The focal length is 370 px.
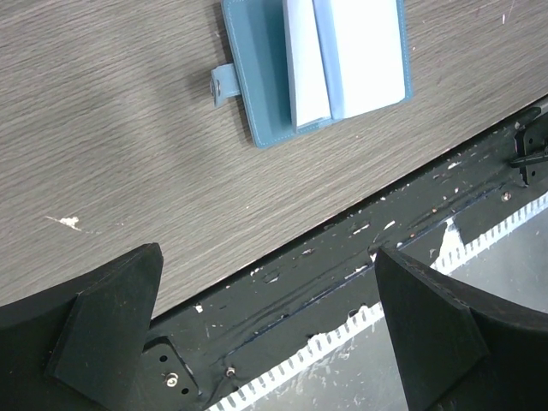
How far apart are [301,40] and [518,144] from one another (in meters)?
0.287

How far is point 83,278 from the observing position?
4.07 inches

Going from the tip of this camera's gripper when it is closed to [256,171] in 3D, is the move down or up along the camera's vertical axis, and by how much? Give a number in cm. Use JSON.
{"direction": "up", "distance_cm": 4.6}

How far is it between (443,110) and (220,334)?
0.295m

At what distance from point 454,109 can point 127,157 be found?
0.304 metres

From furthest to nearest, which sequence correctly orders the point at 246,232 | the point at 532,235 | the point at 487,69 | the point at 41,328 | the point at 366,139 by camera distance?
the point at 532,235 → the point at 487,69 → the point at 366,139 → the point at 246,232 → the point at 41,328

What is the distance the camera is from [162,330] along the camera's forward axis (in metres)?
0.302

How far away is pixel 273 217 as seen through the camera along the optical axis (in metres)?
0.314

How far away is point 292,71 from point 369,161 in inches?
4.78

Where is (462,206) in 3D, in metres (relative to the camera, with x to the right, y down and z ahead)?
(0.204, 0.001, 0.398)

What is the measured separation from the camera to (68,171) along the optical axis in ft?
0.807

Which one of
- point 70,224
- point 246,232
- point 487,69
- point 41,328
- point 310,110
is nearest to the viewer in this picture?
point 41,328

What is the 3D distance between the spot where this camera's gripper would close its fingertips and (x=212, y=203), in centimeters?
15.0

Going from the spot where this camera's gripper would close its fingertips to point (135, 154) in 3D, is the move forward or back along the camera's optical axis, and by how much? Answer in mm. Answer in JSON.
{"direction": "forward", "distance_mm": 110}

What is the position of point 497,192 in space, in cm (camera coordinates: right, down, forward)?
(25.0, -1.5, 41.0)

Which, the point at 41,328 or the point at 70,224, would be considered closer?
the point at 41,328

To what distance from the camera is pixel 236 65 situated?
25.6 cm

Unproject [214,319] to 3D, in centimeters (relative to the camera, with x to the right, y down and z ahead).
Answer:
(-5.1, 9.8, 31.7)

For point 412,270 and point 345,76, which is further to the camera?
point 345,76

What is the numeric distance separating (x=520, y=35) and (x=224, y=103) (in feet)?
1.033

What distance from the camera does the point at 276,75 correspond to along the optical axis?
0.882 feet

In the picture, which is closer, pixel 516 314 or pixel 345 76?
pixel 516 314

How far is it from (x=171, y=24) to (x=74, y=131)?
0.096m

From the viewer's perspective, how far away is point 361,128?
0.326 meters

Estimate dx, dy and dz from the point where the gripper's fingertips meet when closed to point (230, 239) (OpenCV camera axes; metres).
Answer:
(-0.032, 0.009, 0.155)

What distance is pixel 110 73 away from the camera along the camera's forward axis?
241mm

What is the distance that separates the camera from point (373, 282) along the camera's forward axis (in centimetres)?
37.3
